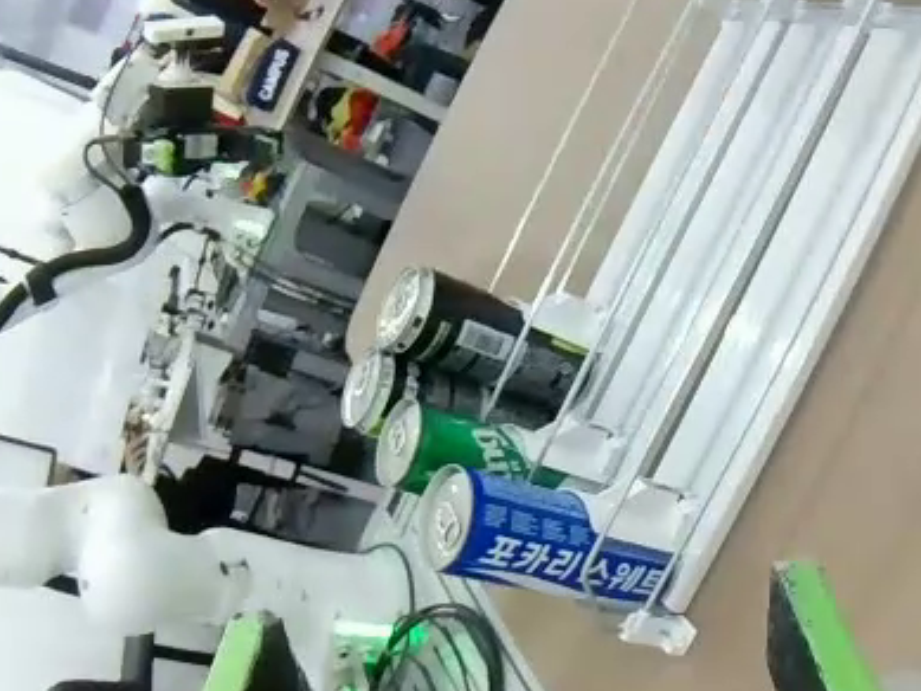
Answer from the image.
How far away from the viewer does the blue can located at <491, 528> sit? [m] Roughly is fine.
about 0.38m
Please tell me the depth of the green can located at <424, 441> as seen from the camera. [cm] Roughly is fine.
about 45cm
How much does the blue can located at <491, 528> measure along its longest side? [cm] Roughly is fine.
about 13cm
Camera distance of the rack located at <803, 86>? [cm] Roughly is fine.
about 49cm
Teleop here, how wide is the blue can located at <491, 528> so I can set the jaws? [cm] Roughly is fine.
about 5cm
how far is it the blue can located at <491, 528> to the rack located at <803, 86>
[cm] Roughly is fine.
about 32cm
